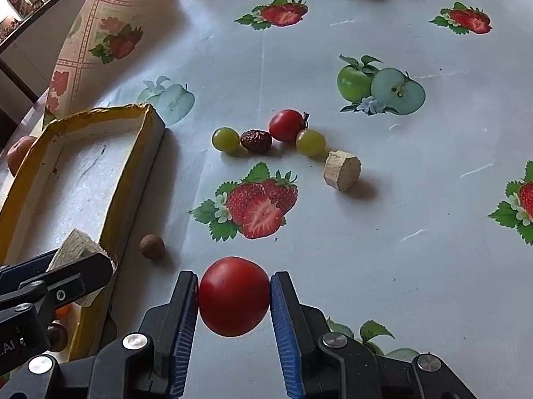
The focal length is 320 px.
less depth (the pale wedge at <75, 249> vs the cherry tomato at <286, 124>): the pale wedge
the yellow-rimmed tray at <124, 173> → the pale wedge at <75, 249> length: 13.3 centimetres
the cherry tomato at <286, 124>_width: 3.1 centimetres
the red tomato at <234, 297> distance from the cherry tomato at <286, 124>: 19.4 centimetres
